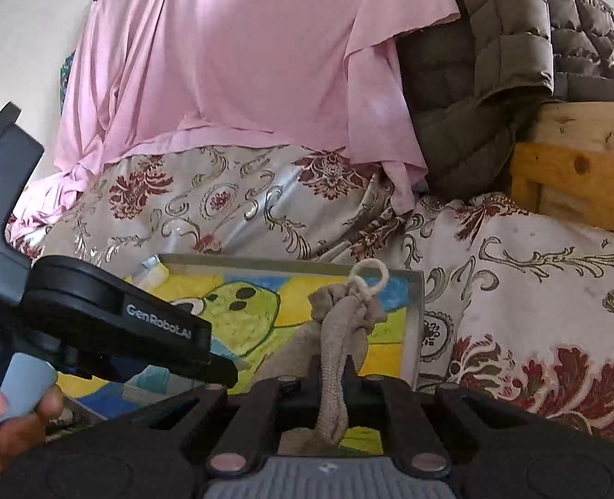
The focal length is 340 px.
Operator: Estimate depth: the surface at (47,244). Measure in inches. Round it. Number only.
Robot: 19
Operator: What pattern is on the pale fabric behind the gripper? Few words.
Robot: dark red floral motifs and scrolls
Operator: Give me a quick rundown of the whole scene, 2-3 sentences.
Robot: A black gripper is in the foreground, with a hand at the left edge and a grey-brown cloth item with a pale cord loop at its jaws. Behind it is a brightly coloured cartoon-style picture in a grey frame or tray, set against patterned fabric. A pink cloth and a dark quilted item are draped at the top, with some wood at the right.
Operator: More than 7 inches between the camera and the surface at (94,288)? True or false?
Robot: false
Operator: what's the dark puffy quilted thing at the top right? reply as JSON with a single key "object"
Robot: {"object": "padded jacket or quilted cover"}
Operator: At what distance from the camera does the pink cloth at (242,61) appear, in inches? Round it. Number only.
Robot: 32
